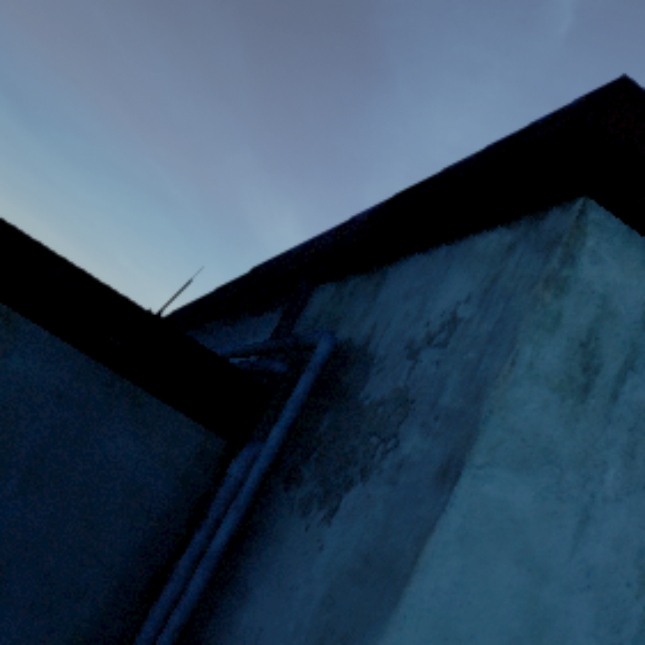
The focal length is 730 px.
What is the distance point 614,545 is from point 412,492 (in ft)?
1.40

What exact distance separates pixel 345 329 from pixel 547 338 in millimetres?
1100

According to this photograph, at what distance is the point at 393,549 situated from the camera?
1.62m

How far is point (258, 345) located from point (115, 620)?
1.16 metres

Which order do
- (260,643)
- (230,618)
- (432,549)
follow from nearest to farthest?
(432,549) < (260,643) < (230,618)

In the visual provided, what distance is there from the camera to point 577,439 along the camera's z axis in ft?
5.45

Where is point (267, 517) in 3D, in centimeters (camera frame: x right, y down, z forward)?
(-18, 59, 233)

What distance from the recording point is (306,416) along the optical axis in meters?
2.53

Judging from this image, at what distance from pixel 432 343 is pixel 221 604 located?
101cm

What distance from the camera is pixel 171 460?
9.57 ft

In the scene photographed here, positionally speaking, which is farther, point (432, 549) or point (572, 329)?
point (572, 329)

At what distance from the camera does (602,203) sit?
1.73 m

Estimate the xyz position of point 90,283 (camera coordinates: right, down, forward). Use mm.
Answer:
(-899, -156, 2764)

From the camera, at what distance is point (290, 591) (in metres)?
1.92

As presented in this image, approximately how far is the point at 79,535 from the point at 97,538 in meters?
0.07

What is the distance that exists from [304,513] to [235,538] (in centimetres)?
26

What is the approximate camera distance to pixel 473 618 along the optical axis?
1540mm

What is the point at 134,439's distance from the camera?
287 centimetres

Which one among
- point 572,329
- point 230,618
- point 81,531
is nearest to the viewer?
point 572,329

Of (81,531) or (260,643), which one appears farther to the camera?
(81,531)

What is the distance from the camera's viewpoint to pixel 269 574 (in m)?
2.08

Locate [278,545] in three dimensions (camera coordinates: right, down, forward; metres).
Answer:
(-0.13, 0.61, 2.14)

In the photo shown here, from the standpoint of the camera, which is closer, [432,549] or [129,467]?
[432,549]
